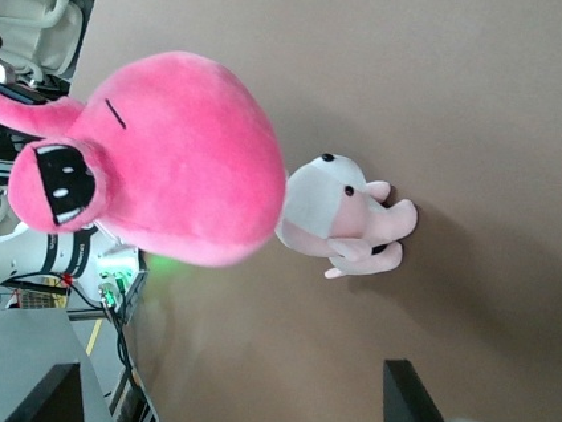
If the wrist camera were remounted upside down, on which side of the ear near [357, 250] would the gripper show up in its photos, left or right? Right.
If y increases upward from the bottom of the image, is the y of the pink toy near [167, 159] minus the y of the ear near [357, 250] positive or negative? Positive.
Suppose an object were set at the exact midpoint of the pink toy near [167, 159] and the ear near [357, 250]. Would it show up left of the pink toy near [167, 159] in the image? No.
